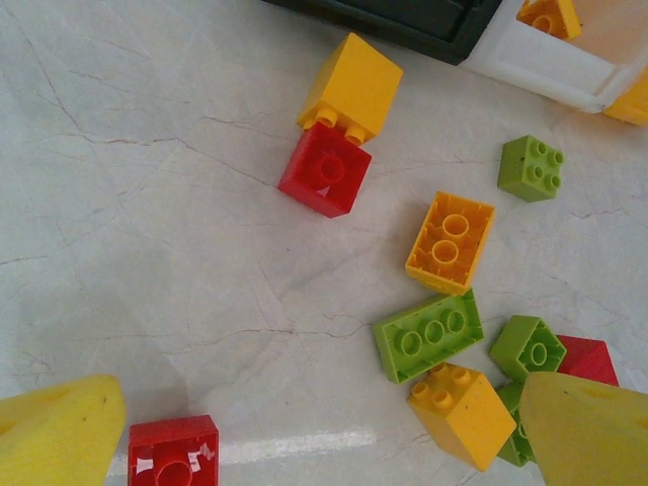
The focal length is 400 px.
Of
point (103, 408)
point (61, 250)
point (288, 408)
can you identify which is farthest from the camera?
point (288, 408)

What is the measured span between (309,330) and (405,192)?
94 mm

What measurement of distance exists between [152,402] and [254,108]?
0.139 metres

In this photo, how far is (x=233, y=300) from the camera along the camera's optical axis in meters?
0.181

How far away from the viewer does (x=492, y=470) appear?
0.238m

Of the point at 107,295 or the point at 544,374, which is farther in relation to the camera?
the point at 107,295

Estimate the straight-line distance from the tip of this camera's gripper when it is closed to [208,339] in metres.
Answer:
0.096

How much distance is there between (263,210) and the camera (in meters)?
0.190

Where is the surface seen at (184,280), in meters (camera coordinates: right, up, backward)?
(-0.058, -0.016, -0.173)

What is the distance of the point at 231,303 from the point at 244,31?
0.429ft

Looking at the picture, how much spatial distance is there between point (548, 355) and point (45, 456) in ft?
0.839

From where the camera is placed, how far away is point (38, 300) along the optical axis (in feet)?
0.492

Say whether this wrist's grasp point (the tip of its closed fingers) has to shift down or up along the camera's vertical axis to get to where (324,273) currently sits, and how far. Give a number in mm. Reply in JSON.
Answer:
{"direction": "up", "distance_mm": 20}

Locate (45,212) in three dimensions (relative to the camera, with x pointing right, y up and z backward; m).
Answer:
(-0.106, 0.013, -0.153)

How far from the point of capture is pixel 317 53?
208mm

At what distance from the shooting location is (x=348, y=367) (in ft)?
0.665

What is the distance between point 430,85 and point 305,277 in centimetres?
14.2

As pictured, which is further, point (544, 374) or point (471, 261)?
point (471, 261)

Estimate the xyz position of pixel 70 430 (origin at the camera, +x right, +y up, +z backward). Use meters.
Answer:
(-0.047, -0.035, -0.075)

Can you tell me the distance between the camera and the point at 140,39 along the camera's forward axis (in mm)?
172

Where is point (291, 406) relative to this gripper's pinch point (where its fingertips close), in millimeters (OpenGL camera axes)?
(-14, -42, -96)

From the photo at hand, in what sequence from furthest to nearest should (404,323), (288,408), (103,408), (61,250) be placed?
(404,323)
(288,408)
(61,250)
(103,408)

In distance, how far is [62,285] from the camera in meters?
0.154

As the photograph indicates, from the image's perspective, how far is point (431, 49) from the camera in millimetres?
203

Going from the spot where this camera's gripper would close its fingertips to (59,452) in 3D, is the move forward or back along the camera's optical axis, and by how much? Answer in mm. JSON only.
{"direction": "back", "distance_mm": 21}

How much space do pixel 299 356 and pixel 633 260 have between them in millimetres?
291
